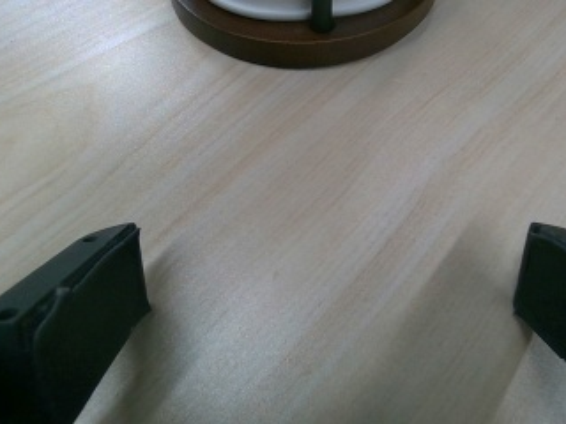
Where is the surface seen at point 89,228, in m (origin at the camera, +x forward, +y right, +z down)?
(0.113, -0.057, 0.005)

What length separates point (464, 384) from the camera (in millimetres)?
92

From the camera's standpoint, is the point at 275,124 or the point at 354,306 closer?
the point at 354,306

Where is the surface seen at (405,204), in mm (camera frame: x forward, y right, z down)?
(115, 37, -2)

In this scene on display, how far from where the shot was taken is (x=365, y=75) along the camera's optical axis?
13.8 cm

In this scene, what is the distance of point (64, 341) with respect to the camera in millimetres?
62

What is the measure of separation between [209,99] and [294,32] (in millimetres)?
36

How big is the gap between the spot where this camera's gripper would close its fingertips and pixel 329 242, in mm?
4

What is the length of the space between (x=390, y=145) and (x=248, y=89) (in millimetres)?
53

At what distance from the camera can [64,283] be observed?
0.064m

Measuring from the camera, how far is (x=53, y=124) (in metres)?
0.129

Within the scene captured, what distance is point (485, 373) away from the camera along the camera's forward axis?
93 mm

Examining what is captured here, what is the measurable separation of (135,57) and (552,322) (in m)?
0.151

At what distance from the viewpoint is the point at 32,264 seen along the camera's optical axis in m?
0.108

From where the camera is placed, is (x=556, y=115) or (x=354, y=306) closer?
(x=354, y=306)

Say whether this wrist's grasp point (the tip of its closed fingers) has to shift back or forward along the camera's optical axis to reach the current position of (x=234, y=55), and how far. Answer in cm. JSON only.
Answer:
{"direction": "forward", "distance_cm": 2.6}

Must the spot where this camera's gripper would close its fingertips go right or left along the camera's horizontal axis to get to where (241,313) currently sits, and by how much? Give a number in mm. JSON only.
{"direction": "left", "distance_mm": 23}

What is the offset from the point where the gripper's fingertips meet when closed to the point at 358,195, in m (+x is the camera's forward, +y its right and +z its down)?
(0.003, 0.011, -0.013)

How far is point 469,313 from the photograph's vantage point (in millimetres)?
99

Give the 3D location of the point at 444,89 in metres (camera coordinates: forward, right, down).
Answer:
(0.134, 0.057, -0.044)

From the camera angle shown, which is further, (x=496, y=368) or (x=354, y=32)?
(x=354, y=32)

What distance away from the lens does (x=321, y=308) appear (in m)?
0.102

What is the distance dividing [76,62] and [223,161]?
2.85 inches

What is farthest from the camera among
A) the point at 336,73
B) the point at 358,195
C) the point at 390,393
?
the point at 336,73

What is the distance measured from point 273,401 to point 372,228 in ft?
0.175

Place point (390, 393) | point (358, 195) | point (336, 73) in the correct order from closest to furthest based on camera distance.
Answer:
point (390, 393) → point (358, 195) → point (336, 73)

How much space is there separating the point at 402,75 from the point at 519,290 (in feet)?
0.275
